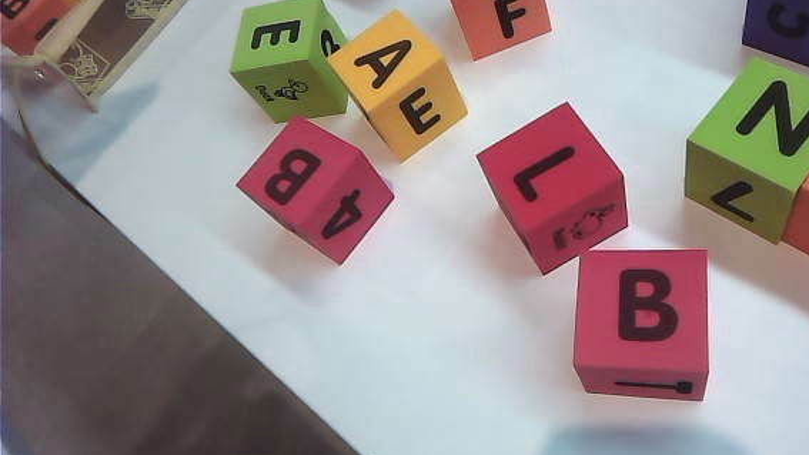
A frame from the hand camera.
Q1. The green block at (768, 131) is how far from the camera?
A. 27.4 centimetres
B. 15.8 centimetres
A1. A

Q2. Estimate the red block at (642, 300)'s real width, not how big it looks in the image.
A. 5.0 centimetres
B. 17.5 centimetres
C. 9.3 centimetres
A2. A

